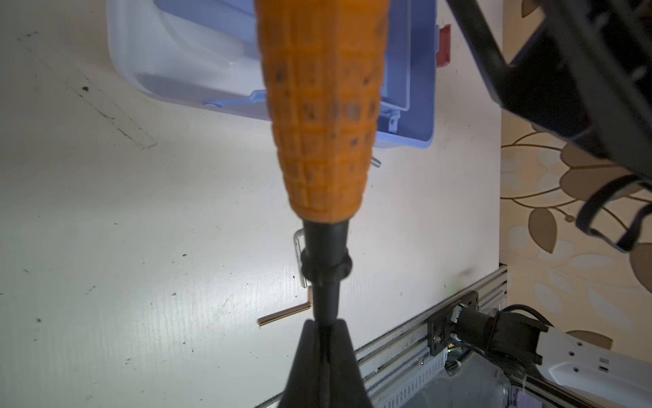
Question: I'm trying to tell which is farther from the camera, point <142, 389> or point <59, 395>.
Answer: point <142, 389>

Question: I'm trying to tell which is farther from the camera, point <502, 160> or point <113, 370>.
Answer: point <502, 160>

Question: How far does the camera sit from point <58, 33>? Round it.
Answer: about 0.16m

Question: Less than 0.08m from the camera: is that where point <144, 206> is?
Answer: nope

Question: Point <91, 328> is how far from the camera? Round it.
Answer: about 0.17m

